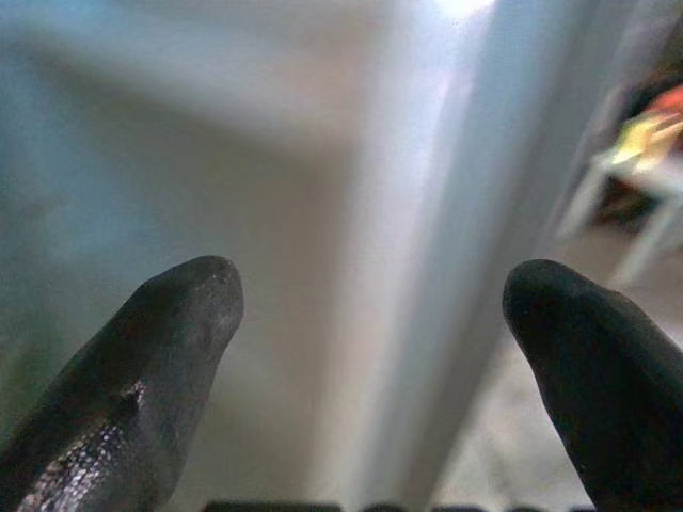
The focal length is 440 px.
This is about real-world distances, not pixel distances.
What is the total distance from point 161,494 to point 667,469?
72mm

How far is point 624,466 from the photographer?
66mm

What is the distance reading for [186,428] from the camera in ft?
0.21

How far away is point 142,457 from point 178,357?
0.61 inches

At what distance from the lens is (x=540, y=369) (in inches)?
3.50

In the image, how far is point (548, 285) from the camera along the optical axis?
0.289 feet

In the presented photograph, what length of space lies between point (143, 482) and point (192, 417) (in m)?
0.01

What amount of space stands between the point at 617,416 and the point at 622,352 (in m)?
0.01

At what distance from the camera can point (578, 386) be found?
0.08 metres

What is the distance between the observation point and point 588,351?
0.245 ft

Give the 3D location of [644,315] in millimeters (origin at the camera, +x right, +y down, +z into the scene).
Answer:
(52, 10, 75)

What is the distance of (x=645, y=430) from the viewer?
63 mm

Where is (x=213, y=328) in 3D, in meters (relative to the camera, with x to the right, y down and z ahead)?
(-0.025, 0.014, 0.083)

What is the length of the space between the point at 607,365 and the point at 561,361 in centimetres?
1.1

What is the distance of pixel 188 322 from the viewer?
0.246 feet

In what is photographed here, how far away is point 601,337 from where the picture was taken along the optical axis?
72 mm

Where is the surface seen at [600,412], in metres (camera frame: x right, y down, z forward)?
(0.042, 0.026, 0.071)
